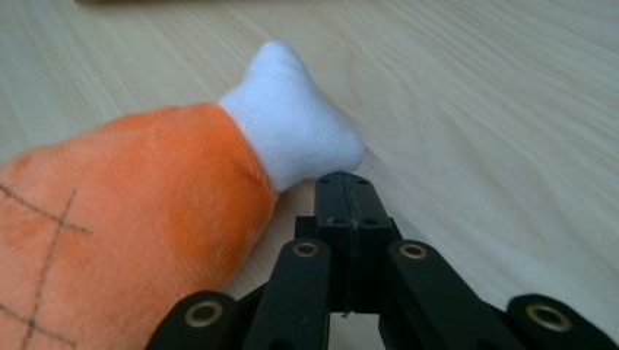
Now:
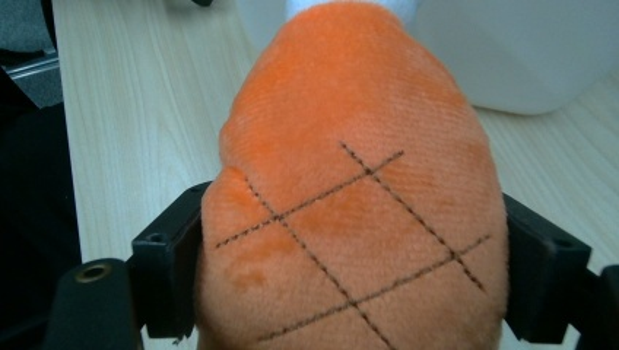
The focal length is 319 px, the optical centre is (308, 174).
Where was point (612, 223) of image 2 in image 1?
[581, 65]
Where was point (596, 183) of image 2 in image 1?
[543, 26]
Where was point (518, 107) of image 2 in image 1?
out of view
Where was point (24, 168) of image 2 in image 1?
out of view
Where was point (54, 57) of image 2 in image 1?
out of view
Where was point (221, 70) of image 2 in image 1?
[17, 34]
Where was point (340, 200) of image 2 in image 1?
moved
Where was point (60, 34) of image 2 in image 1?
out of view
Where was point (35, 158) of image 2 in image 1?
out of view
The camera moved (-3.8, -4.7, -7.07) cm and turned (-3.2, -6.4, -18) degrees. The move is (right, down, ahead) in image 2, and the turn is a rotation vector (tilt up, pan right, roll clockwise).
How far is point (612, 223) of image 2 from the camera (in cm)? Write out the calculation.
In image 1: (581, 65)
Lens distortion: small
Without the rotation = (581, 65) rotated by (3.2, 6.4, 18) degrees = (681, 139)
Disparity in y = 139 - 223 = -84 px
Pixels from centre = 139 - 174 = -35 px
Depth = (focal length * move down - pixels from centre * move ahead) / disparity = (319 * (-4.7) - (-35) * (-7.07)) / (-84) = (-1499.3 - 247.45) / (-84) = -1746.75 / (-84) = 20.8 cm
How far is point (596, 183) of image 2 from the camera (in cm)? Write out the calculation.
In image 1: (543, 26)
Lens distortion: small
Without the rotation = (543, 26) rotated by (3.2, 6.4, 18) degrees = (653, 84)
Disparity in y = 84 - 183 = -99 px
Pixels from centre = 84 - 174 = -90 px
Depth = (focal length * move down - pixels from centre * move ahead) / disparity = (319 * (-4.7) - (-90) * (-7.07)) / (-99) = (-1499.3 - 636.3) / (-99) = -2135.6 / (-99) = 21.6 cm
